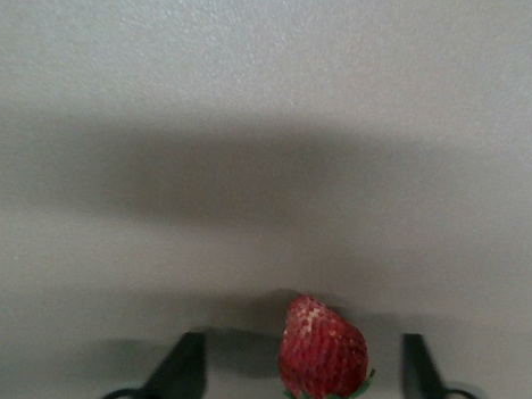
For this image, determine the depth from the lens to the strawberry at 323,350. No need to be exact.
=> 5in
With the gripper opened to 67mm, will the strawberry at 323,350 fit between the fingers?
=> yes
